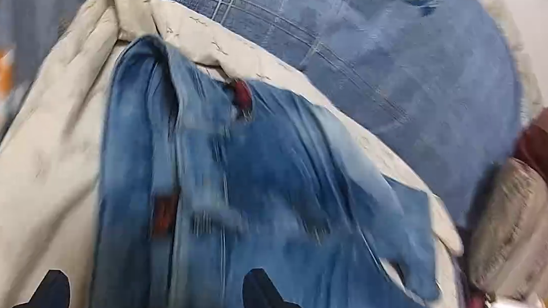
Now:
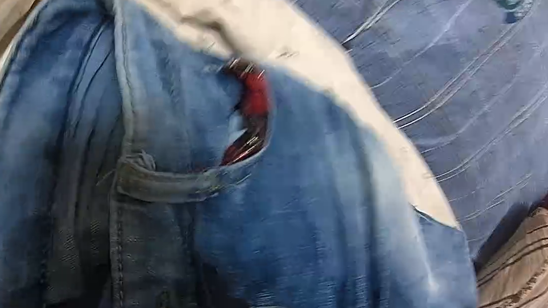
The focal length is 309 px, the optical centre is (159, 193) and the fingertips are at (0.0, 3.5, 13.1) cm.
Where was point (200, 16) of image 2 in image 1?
[205, 60]
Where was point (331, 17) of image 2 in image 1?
[287, 51]
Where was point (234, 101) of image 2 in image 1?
[231, 99]
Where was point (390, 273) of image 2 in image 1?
[352, 182]
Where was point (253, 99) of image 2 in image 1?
[241, 95]
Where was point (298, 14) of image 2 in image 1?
[265, 54]
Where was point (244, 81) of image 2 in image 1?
[235, 87]
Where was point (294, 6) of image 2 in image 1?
[262, 49]
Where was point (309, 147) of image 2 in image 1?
[281, 118]
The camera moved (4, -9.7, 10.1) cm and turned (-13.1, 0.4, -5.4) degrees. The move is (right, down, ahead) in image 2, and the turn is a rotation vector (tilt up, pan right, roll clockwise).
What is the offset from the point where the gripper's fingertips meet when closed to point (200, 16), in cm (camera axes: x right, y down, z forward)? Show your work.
In image 1: (205, 60)
Lens distortion: significant, but it mostly cancels in the depth
With the camera's turn undone = (205, 60) rotated by (13.1, -0.4, 5.4) degrees = (227, -28)
Parallax in y = -28 − 16 = -44 px
Pixels from centre = -28 − 193 = -221 px
Depth = (focal length × move down − pixels from centre × move ahead) / parallax = (309 × (-9.7) − (-221) × 10.1) / (-44) = (-2997.3 − (-2232.1)) / (-44) = -765.2 / (-44) = 17.4 cm
Right of the camera ≈ 2.7 cm
Down from the camera ≈ -11.4 cm
Offset = (right, down, depth) − fingertips = (2.7, -11.4, 17.4) − (0.0, 3.5, 13.1) = (2.7, -14.9, 4.3) cm
Between the fingers? no
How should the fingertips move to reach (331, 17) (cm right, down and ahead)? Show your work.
In image 1: (287, 51)
Lens distortion: too large to triangulate
Estimated depth ≈ 21.8 cm
Right of the camera ≈ 16.0 cm
Down from the camera ≈ -16.3 cm
Offset = (right, down, depth) − fingertips = (16.0, -16.3, 21.8) − (0.0, 3.5, 13.1) = (16.0, -19.8, 8.7) cm
Between the fingers? no
